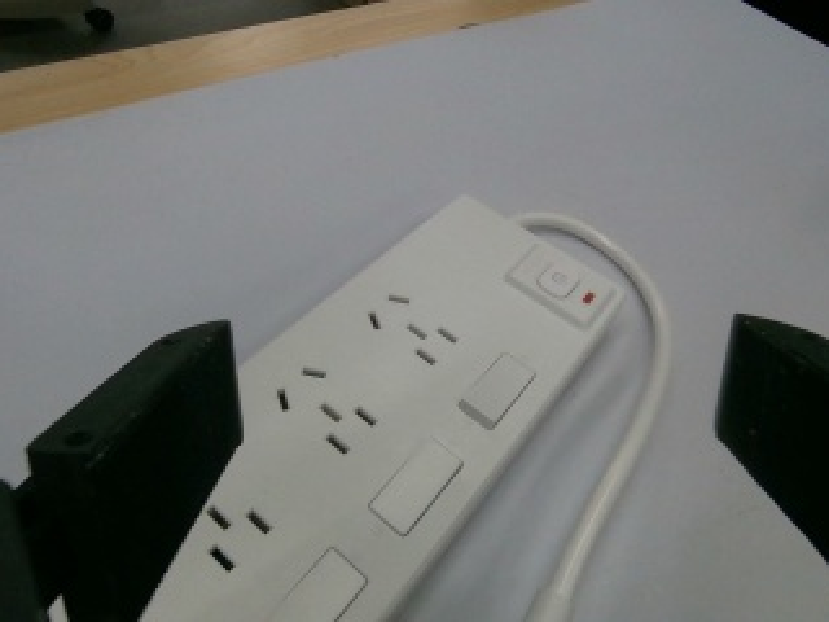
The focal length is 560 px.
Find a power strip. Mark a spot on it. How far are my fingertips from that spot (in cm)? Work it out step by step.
Where the fingertips would meet: pixel (468, 348), depth ≈ 11.4 cm
Power strip: pixel (415, 428), depth ≈ 17.9 cm
Forward = object depth - fingertip depth = 17.9 - 11.4 = 6.5 cm
Right of the fingertips ≈ -1.1 cm
Down from the fingertips ≈ 3.0 cm
Distance = √(forward² + right² + down²) = √(6.5² + (-1.1)² + 3.0²) = 7.2 cm
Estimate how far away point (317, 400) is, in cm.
18.1
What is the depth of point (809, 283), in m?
0.281
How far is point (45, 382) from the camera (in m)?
0.200
